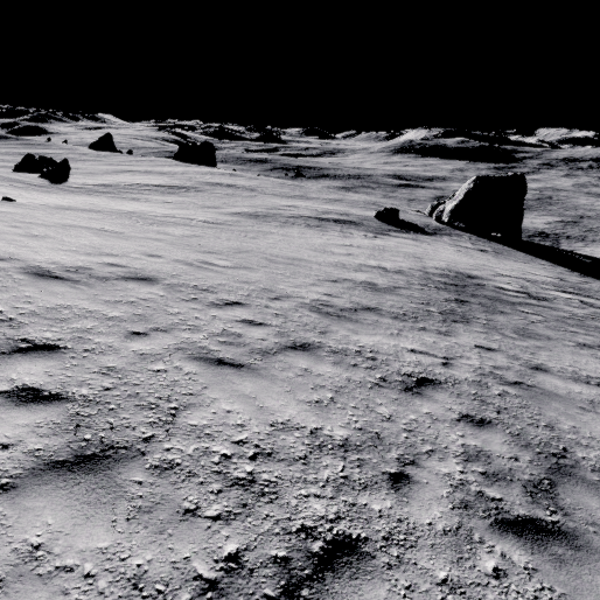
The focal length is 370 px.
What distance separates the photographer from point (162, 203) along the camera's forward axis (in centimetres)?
2951

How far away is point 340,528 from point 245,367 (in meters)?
2.77

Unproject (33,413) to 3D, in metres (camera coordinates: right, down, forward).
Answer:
(-2.59, 1.11, 3.36)

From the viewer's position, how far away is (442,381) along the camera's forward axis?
6858mm

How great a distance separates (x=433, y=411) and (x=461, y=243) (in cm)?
2905

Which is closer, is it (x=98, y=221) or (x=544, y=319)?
(x=544, y=319)

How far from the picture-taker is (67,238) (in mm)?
10359

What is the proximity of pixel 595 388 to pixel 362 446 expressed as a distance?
7010mm

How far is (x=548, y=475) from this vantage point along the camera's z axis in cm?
502

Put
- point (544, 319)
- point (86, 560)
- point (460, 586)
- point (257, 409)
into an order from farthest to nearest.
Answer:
point (544, 319) → point (257, 409) → point (460, 586) → point (86, 560)

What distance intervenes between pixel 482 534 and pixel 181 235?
14.8 m

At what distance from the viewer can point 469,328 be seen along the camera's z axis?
1095 centimetres

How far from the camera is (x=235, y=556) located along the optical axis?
263 centimetres

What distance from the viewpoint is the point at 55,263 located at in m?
7.93

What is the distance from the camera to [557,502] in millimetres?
4568

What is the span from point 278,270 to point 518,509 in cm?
985

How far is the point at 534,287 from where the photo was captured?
1986 cm

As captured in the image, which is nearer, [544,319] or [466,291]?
[544,319]

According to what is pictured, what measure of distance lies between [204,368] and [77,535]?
2801mm

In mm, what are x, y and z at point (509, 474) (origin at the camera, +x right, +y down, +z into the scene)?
(2655, 2241, 4823)

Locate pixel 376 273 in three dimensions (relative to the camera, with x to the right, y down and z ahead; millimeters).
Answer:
(3057, -1011, 15629)

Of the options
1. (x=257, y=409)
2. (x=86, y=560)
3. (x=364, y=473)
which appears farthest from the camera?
(x=257, y=409)

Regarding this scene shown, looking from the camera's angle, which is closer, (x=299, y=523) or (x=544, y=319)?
(x=299, y=523)
